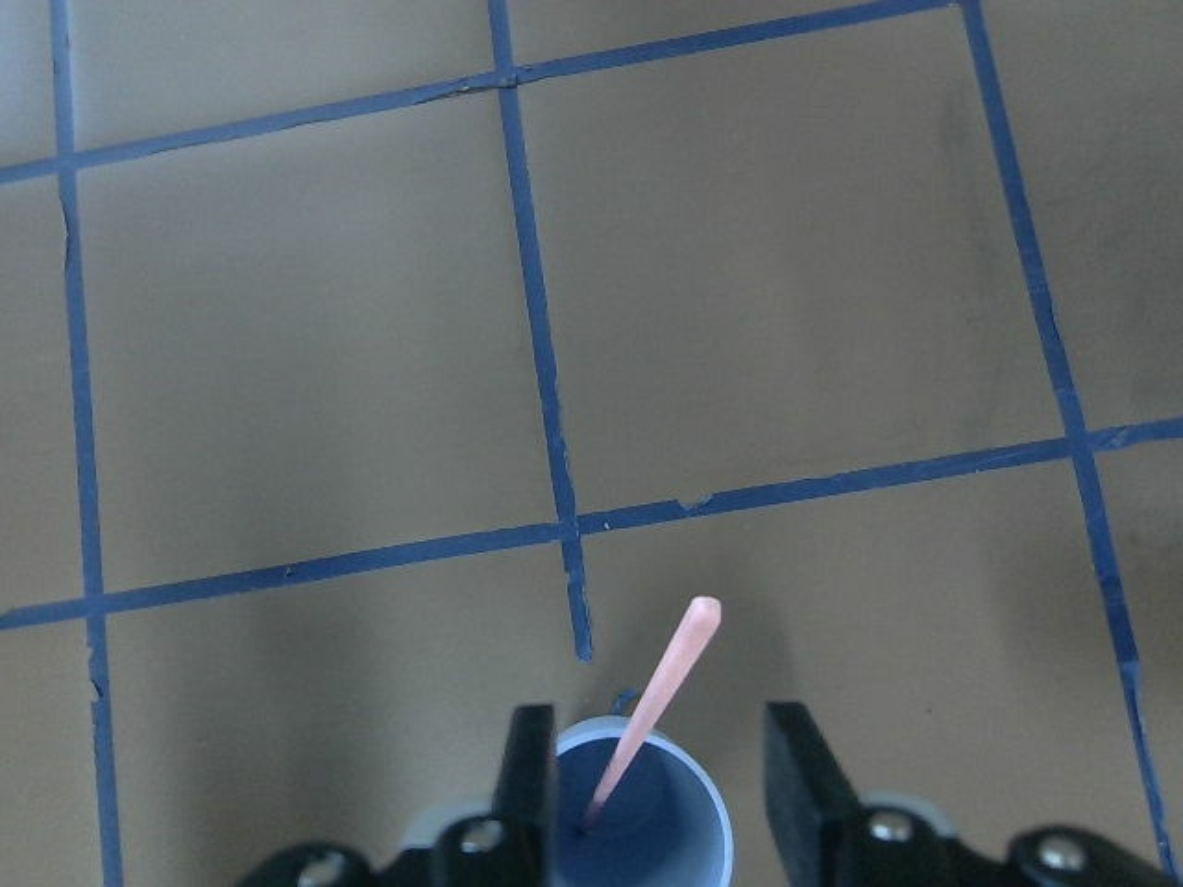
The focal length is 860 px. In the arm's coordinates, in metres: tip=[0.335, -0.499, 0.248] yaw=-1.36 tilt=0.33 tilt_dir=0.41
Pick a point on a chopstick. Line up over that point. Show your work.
Chopstick: at (658, 701)
Spot straight below the gripper: (660, 708)
Offset right in the image ≈ -0.001 m
Offset up in the image ≈ 0.002 m
Image right, in the arm's axes = (cos(yaw), sin(yaw)) = (cos(-1.36), sin(-1.36)) = (0.209, -0.978)
Image up, in the arm's axes = (-sin(yaw), cos(yaw)) = (0.978, 0.209)
Move = offset right × image right + offset up × image up = -0.001 × (0.209, -0.978) + 0.002 × (0.978, 0.209) = (0.002, 0.001) m
New position = tip + move = (0.335, -0.499) + (0.002, 0.001) = (0.337, -0.498) m
Length of the move = √(0.002² + 0.001²) = 0.002 m
Already lined up (within 0.02 m)? 0.002 < 0.02, so yes
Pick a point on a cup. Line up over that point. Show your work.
Cup: at (638, 832)
Spot straight below the gripper: (660, 708)
Offset right in the image ≈ -0.012 m
Offset up in the image ≈ -0.066 m
Image right, in the arm's axes = (cos(yaw), sin(yaw)) = (cos(-1.36), sin(-1.36)) = (0.209, -0.978)
Image up, in the arm's axes = (-sin(yaw), cos(yaw)) = (0.978, 0.209)
Move = offset right × image right + offset up × image up = -0.012 × (0.209, -0.978) + (-0.066) × (0.978, 0.209) = (-0.067, -0.002) m
New position = tip + move = (0.335, -0.499) + (-0.067, -0.002) = (0.268, -0.501) m
Length of the move = √((-0.067)² + (-0.002)²) = 0.067 m
Already lined up (within 0.02 m)? 0.067 ≥ 0.02, so no
